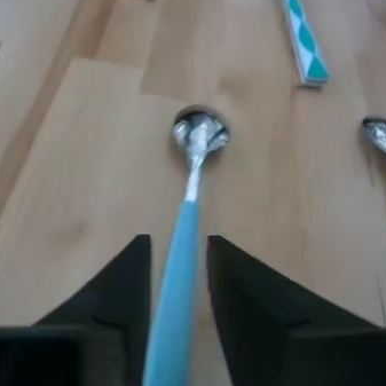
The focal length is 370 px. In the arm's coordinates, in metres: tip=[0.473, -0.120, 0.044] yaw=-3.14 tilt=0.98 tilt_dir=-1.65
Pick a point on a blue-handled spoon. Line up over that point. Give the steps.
Blue-handled spoon: at (189, 194)
Spot straight below the gripper: (160, 295)
Offset right in the picture ~ 0.015 m
Offset up in the picture ~ 0.048 m
Picture right, in the arm's axes = (cos(yaw), sin(yaw)) = (cos(-3.14), sin(-3.14)) = (-1.000, -0.002)
Picture up, in the arm's axes = (-sin(yaw), cos(yaw)) = (0.002, -1.000)
Move = offset right * picture right + offset up * picture up = 0.015 * (-1.000, -0.002) + 0.048 * (0.002, -1.000) = (-0.015, -0.048) m
New position = tip + move = (0.473, -0.120) + (-0.015, -0.048) = (0.458, -0.168) m
Length of the move = sqrt((-0.015)**2 + (-0.048)**2) = 0.050 m
Lined up before moving (within 0.02 m)? 0.050 >= 0.02, so no
